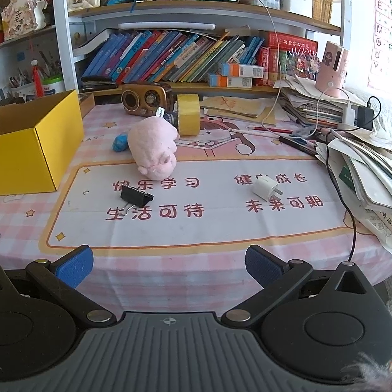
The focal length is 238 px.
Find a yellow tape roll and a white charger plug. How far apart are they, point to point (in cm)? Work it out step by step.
Yellow tape roll: at (189, 114), depth ≈ 45.5 cm
White charger plug: at (264, 188), depth ≈ 33.0 cm
Gap in the image plane ≈ 17.8 cm
Depth gap = 45.5 − 33.0 = 12.5 cm
Straight-line distance = √(gap in the image plane² + depth gap²) = √(17.8² + 12.5²) = 21.8 cm
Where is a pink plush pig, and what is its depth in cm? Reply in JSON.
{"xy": [154, 150], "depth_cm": 34.9}
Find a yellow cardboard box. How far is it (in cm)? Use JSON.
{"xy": [15, 151], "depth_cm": 31.5}
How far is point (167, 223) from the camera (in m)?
0.311
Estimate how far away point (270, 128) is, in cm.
53.9
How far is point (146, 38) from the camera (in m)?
0.671
